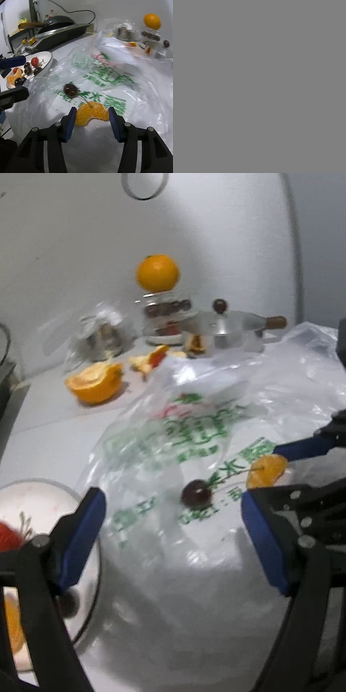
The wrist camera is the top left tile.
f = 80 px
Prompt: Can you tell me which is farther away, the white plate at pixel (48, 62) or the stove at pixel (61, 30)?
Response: The stove

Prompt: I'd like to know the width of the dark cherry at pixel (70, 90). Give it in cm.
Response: 2.9 centimetres

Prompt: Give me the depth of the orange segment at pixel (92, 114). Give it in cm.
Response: 11.8 centimetres

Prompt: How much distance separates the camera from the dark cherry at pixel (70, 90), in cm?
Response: 14.5 centimetres

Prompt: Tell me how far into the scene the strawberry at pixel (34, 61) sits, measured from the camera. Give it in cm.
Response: 21.0 centimetres

